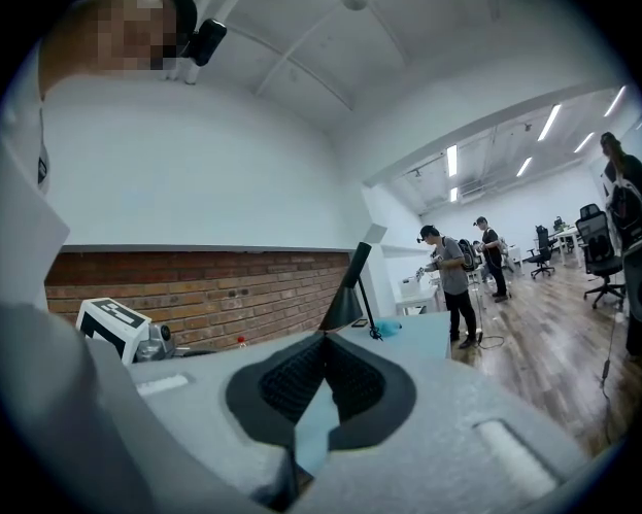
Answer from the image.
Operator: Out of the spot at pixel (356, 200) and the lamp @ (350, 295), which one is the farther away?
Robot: The spot at pixel (356, 200).
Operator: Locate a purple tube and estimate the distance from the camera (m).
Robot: I don't see a purple tube.
